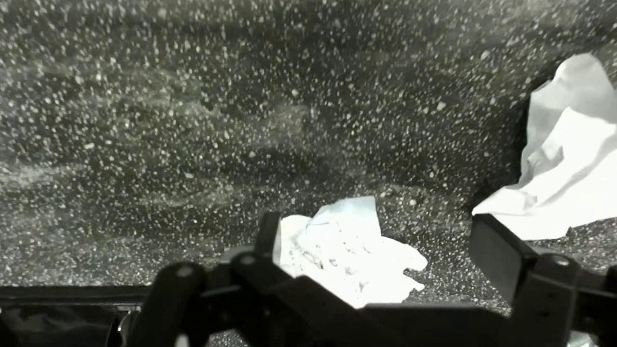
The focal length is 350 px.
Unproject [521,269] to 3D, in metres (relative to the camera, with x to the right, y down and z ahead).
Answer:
(0.074, 0.033, 0.124)

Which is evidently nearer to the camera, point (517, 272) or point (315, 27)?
point (517, 272)

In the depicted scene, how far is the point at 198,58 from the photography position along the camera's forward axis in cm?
20.4

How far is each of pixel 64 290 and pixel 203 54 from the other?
0.763ft

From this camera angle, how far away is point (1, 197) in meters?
0.25

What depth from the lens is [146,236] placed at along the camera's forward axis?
0.27 m

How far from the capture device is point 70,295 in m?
0.29

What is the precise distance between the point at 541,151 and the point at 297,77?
165 mm

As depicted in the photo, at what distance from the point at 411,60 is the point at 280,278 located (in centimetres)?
16.1

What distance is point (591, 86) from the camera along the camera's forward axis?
210 mm

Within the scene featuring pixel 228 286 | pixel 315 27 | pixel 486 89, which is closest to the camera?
pixel 228 286

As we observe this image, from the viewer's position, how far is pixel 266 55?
0.671 ft

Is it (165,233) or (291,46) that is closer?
(291,46)

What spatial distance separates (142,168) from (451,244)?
0.24 meters

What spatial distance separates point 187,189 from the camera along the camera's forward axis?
250 mm

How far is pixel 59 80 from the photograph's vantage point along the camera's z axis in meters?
0.21

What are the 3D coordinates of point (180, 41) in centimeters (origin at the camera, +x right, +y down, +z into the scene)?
(-7.3, -7.6, 19.9)

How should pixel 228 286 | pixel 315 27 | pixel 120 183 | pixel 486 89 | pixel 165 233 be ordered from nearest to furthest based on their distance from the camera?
1. pixel 228 286
2. pixel 315 27
3. pixel 486 89
4. pixel 120 183
5. pixel 165 233

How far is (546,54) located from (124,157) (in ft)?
0.89

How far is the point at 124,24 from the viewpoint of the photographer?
19.3cm

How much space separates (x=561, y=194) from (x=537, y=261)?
0.486 feet

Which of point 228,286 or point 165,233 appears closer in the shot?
point 228,286

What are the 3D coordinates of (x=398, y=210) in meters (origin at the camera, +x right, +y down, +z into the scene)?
(0.067, 0.026, 0.268)
